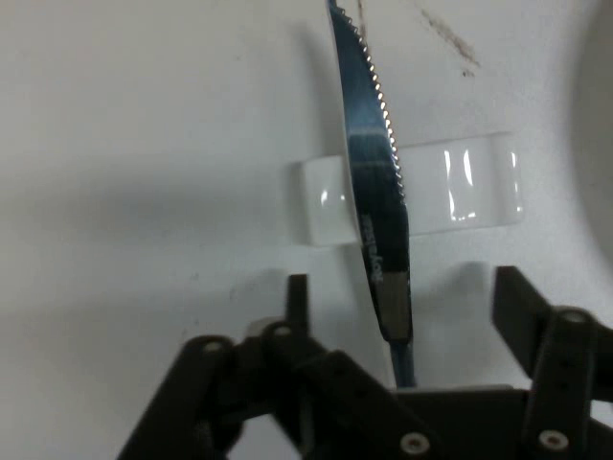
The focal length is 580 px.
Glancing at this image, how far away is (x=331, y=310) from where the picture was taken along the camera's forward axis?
0.713 ft

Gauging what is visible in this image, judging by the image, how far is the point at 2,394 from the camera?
22.9 centimetres

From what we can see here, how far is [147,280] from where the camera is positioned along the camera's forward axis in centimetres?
22.2

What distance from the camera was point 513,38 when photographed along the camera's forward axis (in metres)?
0.209

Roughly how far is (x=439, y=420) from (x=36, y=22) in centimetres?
20.5

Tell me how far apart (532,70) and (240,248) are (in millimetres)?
124

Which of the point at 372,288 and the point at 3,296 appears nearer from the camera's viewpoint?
the point at 372,288

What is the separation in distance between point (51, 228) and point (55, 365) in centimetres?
5.3

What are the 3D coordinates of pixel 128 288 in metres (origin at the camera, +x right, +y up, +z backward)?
(-0.068, -0.023, -0.223)

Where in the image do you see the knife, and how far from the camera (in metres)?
(375, 183), 0.193 metres

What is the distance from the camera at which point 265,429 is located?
221mm

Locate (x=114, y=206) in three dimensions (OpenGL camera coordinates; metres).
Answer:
(-0.074, 0.009, -0.222)

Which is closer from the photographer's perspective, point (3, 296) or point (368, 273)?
point (368, 273)

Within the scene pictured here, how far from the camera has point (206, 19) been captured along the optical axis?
8.53 inches

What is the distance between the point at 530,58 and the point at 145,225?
0.505ft

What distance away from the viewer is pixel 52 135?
0.223 meters

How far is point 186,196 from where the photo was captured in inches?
8.66
